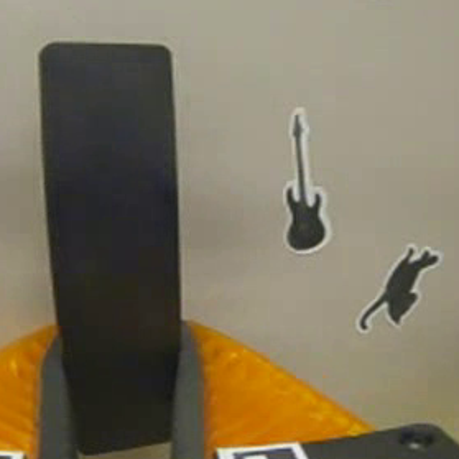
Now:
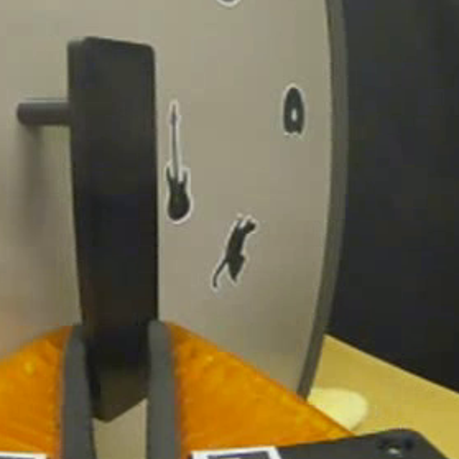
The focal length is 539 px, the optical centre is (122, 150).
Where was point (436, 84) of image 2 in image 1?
out of view
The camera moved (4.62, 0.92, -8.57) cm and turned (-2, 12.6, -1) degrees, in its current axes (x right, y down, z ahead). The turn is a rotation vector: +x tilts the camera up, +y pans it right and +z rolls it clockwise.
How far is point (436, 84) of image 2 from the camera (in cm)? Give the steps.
Match in image 1: out of view, so can't triangulate
Estimated depth ≈ 102.9 cm
